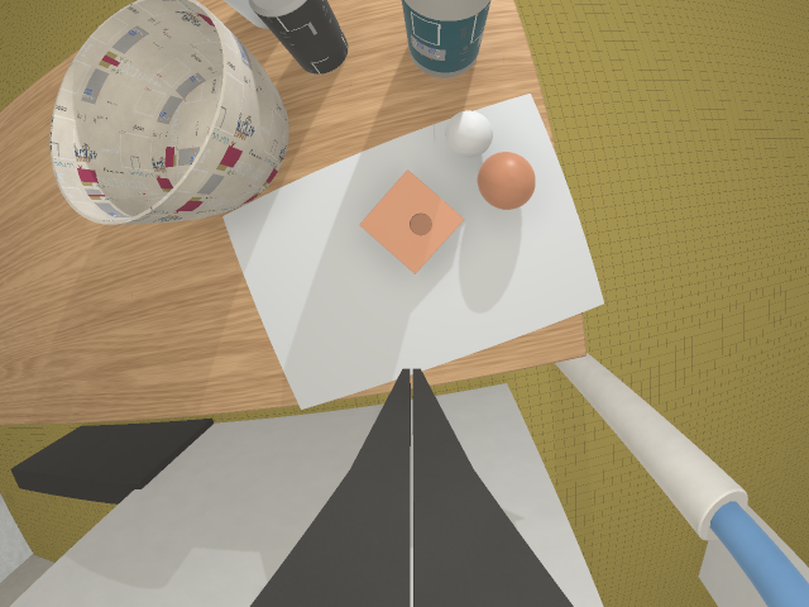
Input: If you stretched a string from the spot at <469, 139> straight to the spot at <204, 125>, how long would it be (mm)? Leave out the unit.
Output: 276
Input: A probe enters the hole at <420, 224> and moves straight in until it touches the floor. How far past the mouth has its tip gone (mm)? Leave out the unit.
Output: 11
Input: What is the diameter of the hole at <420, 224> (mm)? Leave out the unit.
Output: 20
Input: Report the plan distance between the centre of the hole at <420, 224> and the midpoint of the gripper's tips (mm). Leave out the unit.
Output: 60
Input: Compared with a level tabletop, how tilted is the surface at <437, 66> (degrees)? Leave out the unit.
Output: 90
